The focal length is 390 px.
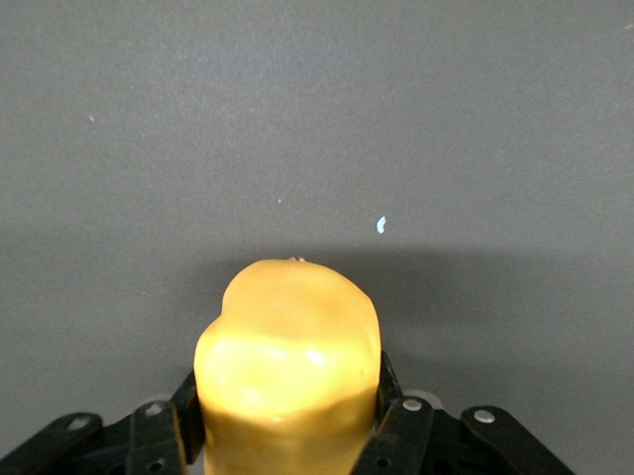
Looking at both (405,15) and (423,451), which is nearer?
(423,451)

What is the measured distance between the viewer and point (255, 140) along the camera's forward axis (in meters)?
0.158

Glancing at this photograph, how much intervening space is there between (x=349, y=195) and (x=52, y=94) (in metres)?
0.128

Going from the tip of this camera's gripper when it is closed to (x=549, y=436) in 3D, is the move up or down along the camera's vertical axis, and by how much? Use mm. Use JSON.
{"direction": "down", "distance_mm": 29}

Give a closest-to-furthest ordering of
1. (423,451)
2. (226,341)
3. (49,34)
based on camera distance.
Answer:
(423,451) → (226,341) → (49,34)

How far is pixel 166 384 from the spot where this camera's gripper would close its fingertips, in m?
0.059

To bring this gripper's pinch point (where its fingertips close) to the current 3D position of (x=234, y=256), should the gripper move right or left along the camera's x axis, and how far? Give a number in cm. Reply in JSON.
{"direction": "left", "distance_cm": 2.6}

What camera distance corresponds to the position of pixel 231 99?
0.156 m

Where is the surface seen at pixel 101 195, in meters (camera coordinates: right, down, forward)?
(-0.092, -0.019, 0.160)

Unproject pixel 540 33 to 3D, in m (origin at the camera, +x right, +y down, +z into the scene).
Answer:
(0.089, -0.085, 0.154)

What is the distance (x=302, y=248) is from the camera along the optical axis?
16.4 centimetres

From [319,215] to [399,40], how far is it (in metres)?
0.078

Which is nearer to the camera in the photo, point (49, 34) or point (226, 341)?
point (226, 341)

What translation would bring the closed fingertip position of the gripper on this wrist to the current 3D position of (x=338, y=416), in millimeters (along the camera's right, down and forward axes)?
(16, -7, -43)

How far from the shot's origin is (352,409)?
0.404ft

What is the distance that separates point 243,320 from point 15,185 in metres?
0.119

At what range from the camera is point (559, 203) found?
163 millimetres

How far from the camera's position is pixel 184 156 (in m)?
0.158

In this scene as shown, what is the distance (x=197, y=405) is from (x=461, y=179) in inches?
5.31

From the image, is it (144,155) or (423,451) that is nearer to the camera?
(423,451)

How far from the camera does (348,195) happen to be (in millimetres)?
161

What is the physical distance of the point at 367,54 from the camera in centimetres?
15.4

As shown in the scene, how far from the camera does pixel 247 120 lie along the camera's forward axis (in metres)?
0.157

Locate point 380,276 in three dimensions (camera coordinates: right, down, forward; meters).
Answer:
(0.026, 0.015, 0.166)

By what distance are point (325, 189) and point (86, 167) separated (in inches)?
3.92

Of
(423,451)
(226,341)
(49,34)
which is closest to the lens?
(423,451)

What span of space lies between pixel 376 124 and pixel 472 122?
0.040m
